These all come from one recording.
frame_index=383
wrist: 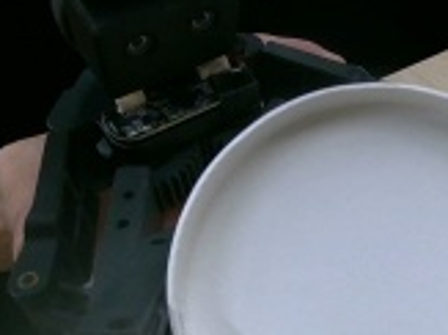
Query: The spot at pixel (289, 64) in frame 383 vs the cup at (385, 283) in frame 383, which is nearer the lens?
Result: cup at (385, 283) in frame 383
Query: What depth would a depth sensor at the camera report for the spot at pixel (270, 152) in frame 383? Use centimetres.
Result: 8.3
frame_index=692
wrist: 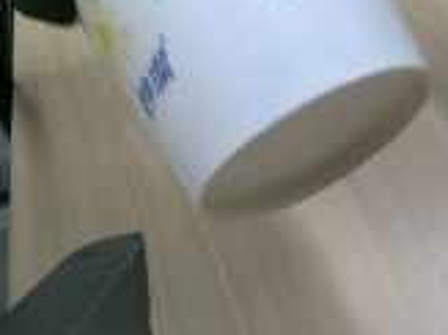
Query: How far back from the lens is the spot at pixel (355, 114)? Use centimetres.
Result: 10.8
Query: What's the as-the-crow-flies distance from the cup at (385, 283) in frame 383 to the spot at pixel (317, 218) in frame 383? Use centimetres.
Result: 1.3
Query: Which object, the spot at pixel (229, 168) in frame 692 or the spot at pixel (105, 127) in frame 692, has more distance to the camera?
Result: spot at pixel (105, 127) in frame 692
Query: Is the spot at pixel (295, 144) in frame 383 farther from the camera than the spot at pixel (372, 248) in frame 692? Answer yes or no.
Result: No
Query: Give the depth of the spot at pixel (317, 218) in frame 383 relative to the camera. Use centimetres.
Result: 8.0
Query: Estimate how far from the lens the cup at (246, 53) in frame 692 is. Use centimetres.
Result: 10.0
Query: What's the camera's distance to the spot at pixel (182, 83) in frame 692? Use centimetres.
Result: 10.5
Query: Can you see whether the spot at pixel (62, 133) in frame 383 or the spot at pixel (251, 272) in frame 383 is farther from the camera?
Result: spot at pixel (62, 133) in frame 383
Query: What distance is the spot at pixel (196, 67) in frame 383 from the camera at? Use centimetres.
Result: 18.8
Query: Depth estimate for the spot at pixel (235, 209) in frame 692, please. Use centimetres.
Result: 12.3
